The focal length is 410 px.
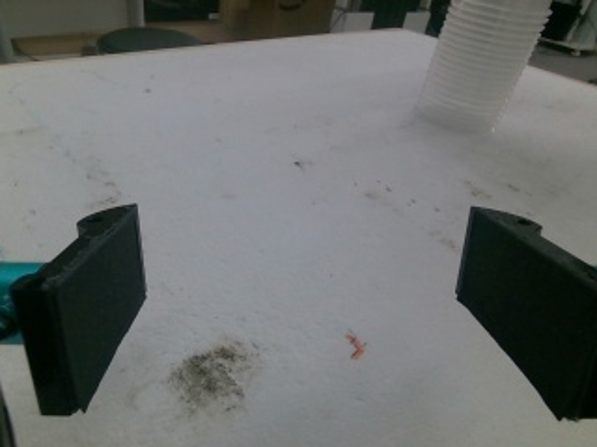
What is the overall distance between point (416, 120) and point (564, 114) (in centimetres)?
18.7

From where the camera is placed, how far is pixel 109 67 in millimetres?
354

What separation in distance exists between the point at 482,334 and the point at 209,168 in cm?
16.7

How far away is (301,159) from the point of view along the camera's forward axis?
0.886 ft

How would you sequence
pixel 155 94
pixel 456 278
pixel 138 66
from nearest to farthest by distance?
pixel 456 278 < pixel 155 94 < pixel 138 66

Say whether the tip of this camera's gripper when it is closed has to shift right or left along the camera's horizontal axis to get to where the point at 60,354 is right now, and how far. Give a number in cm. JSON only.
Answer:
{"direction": "left", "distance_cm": 3.9}

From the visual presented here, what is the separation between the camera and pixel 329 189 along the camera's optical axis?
0.805ft

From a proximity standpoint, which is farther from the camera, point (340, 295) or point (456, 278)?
point (456, 278)

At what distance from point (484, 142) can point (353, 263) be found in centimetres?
21.0

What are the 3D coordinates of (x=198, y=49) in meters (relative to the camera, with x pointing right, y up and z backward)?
(-0.111, 0.193, -0.438)

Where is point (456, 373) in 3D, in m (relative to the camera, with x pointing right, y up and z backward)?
(0.058, -0.056, -0.155)

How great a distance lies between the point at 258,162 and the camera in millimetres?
257

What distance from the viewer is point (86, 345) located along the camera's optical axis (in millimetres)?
69

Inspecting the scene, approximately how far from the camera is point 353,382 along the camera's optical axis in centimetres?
14.4

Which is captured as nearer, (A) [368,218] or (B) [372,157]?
(A) [368,218]

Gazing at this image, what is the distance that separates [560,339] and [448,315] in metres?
0.105

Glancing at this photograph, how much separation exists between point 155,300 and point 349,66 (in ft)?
1.289

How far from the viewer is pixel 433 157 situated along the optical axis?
30.3 cm

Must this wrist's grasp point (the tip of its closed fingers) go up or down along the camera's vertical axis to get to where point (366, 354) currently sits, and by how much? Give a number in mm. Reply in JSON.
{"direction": "down", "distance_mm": 42}

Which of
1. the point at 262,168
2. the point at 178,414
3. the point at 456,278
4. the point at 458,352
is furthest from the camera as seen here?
the point at 262,168

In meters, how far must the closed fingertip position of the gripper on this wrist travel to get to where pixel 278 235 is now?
0.089

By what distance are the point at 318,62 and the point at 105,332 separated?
0.442 meters

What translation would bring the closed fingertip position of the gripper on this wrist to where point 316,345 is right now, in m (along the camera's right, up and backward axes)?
(0.006, -0.038, -0.039)

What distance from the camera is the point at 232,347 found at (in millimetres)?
146

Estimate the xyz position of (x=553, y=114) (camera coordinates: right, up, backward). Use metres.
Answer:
(0.257, 0.111, -0.430)

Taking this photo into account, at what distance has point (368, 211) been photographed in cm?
23.2

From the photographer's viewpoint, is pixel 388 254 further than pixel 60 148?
No
